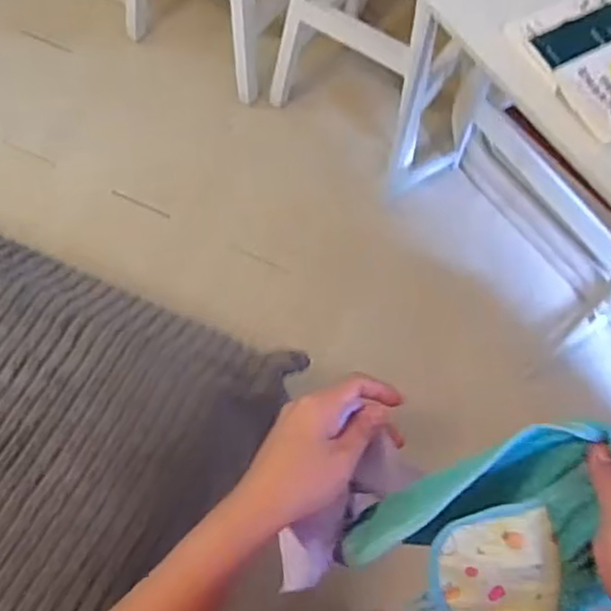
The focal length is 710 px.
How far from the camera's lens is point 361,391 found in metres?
0.480

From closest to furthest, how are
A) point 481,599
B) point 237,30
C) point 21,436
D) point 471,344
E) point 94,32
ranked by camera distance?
1. point 481,599
2. point 21,436
3. point 471,344
4. point 237,30
5. point 94,32

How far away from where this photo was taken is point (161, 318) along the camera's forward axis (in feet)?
2.699

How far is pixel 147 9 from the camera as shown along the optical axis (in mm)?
1683

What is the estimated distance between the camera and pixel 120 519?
72.7 centimetres

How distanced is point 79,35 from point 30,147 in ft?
1.069

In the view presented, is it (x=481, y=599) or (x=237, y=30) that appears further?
(x=237, y=30)

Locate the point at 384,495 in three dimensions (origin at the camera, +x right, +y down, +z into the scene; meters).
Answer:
(0.055, 0.132, 0.484)

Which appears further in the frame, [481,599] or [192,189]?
[192,189]

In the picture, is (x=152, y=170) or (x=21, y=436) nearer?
(x=21, y=436)

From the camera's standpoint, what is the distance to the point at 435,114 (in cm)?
163.7

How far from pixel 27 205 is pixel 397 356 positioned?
856mm

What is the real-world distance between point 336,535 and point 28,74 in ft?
5.061

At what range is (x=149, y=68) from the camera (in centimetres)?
174.0

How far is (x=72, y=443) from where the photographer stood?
0.745m

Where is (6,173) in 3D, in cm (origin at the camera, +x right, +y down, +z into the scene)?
(-65.7, -28.8, 157.6)

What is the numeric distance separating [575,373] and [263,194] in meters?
0.769

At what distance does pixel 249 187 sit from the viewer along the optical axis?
1.633 m

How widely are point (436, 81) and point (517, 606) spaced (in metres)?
1.308

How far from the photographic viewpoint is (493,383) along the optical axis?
4.499 feet

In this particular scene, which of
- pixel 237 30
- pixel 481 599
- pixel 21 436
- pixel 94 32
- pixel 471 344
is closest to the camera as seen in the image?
pixel 481 599

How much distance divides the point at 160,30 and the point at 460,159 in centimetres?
79.5

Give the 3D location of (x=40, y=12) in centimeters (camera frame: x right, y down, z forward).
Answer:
(-64.0, -70.6, 176.2)
